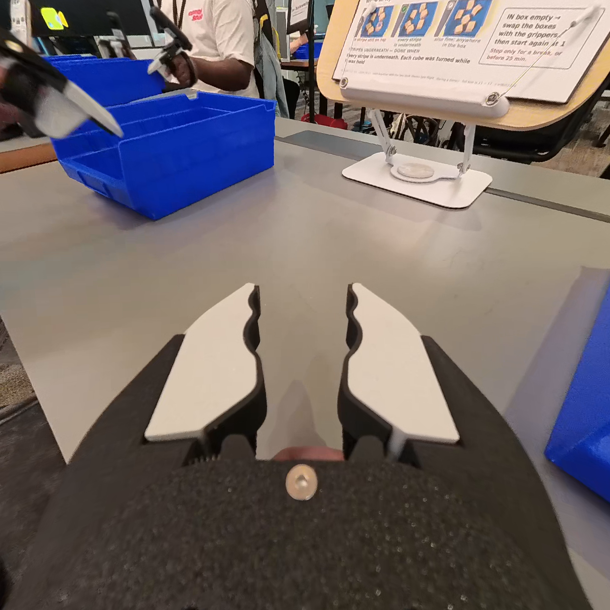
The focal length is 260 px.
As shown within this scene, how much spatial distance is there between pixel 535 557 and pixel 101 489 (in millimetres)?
81

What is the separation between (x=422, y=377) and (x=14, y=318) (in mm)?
355

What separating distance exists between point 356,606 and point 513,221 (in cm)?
44.9

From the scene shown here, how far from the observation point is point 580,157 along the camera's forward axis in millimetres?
2428

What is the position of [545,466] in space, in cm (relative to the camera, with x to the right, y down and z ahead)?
(14.6, 9.8, 15.6)

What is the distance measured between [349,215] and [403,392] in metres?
0.341

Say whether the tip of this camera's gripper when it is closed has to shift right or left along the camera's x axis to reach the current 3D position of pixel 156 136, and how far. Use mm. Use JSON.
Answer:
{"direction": "left", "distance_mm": 181}

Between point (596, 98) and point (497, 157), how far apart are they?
1.293 feet

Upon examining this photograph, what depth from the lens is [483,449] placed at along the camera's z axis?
0.192ft

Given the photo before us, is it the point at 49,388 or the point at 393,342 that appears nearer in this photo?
the point at 393,342

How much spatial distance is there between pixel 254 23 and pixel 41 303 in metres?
1.556

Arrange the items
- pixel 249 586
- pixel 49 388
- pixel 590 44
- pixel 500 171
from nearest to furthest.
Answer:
1. pixel 249 586
2. pixel 49 388
3. pixel 590 44
4. pixel 500 171

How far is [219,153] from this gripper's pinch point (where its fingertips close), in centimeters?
36.2

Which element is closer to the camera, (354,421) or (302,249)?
(354,421)

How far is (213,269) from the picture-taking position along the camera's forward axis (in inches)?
11.47

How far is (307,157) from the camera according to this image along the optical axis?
0.545 meters

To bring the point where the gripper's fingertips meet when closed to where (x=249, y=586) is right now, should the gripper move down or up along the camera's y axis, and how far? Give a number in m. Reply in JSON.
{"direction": "down", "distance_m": 0.051}

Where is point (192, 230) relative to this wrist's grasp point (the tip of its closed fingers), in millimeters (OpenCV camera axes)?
(-153, -93, 207)

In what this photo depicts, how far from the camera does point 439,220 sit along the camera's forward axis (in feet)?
1.172

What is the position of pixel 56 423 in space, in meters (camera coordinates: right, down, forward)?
(-0.172, 0.082, 0.177)

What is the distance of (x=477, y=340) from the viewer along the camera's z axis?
0.219 metres

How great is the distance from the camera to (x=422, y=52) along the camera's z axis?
308 millimetres

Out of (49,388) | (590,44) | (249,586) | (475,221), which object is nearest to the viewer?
(249,586)

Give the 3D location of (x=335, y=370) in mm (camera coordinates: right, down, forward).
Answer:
(24, 52, 202)

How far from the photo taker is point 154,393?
0.070 meters

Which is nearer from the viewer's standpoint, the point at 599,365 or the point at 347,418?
the point at 347,418

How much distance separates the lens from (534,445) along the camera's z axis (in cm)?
16.3
